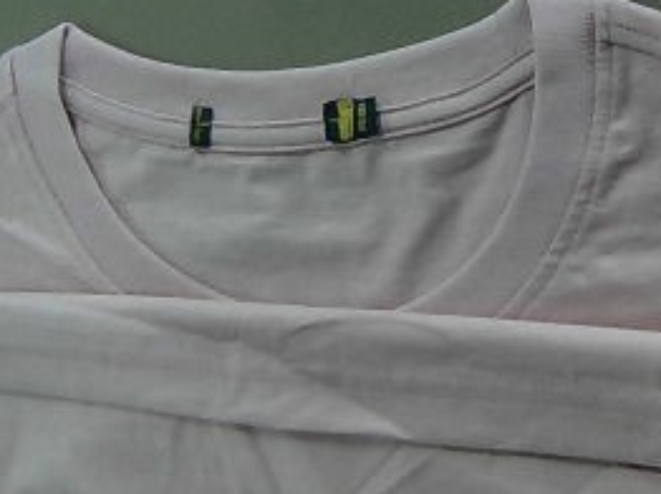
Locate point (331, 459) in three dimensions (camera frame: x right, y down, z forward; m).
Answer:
(0.001, 0.061, 0.346)

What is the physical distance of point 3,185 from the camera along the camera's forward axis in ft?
1.299

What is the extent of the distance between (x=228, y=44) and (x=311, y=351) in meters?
0.095

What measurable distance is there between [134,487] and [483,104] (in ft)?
0.527

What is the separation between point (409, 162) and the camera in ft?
1.087

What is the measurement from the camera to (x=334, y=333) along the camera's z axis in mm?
341

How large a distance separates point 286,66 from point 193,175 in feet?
0.147

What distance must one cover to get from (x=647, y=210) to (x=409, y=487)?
4.09 inches

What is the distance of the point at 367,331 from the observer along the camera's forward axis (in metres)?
0.336

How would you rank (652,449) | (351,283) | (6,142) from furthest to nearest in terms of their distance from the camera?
(6,142) → (351,283) → (652,449)

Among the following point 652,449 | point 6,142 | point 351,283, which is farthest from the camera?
point 6,142

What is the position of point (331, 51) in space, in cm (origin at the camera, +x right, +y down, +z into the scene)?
(0.0, -5.7, 34.1)

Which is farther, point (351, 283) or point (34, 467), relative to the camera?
point (34, 467)

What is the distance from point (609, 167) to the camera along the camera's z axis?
11.99 inches

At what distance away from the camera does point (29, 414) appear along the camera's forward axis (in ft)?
1.294

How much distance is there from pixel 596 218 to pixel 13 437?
0.203 metres

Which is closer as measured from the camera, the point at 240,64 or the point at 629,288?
the point at 629,288

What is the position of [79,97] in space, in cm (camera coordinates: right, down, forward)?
(-7.8, -4.8, 38.1)

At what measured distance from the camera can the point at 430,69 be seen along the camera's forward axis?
1.071 feet

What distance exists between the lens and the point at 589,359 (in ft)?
1.010

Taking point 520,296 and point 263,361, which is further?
point 263,361

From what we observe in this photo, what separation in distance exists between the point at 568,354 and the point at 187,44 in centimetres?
14.9

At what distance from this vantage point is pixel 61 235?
387mm
